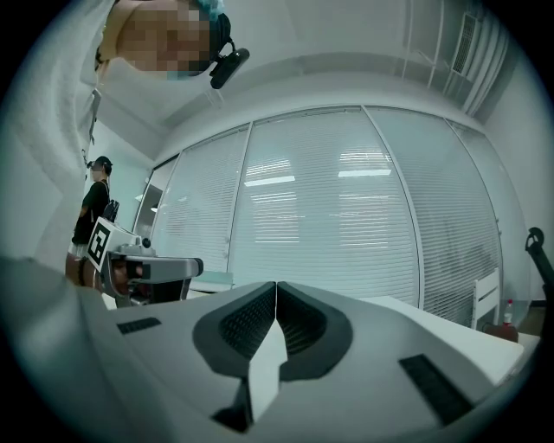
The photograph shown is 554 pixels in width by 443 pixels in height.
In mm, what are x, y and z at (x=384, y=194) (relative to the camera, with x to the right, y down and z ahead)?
(636, -125, 617)

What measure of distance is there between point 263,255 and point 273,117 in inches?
48.91

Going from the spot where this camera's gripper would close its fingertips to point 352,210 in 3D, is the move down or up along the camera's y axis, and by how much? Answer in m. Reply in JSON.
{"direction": "up", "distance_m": 0.081}

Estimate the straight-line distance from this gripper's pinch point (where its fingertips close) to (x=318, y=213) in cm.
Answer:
64.8

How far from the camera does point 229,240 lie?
786mm

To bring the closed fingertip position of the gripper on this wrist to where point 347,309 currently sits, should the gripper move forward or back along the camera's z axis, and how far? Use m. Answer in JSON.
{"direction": "back", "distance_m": 0.048}

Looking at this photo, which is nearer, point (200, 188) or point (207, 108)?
point (200, 188)

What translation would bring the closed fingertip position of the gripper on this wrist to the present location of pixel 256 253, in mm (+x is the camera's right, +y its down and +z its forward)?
(-95, 160, 617)

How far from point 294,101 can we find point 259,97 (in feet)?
1.92

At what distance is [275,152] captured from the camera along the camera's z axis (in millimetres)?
932

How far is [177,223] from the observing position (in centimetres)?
99.6

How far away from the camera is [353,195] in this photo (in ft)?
2.21

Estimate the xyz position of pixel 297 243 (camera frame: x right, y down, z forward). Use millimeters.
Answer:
(121, 148, 680)

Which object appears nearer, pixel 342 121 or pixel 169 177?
pixel 342 121

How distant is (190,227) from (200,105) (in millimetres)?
2331

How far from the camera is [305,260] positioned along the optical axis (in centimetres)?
64.0

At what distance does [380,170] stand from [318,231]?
0.57 m

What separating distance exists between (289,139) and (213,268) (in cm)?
109.0

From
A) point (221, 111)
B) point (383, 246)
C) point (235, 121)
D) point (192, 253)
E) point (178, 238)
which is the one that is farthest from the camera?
point (221, 111)

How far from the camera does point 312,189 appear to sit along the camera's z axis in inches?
29.76

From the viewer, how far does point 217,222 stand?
0.86m

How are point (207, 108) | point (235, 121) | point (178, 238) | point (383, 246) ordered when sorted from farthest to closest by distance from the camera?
point (207, 108), point (235, 121), point (178, 238), point (383, 246)

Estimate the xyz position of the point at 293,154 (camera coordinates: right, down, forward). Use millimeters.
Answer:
(133, -443, 883)

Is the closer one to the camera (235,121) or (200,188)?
(200,188)

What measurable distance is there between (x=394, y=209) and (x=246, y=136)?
1.27 metres

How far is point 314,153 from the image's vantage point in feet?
2.74

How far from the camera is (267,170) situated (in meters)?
0.90
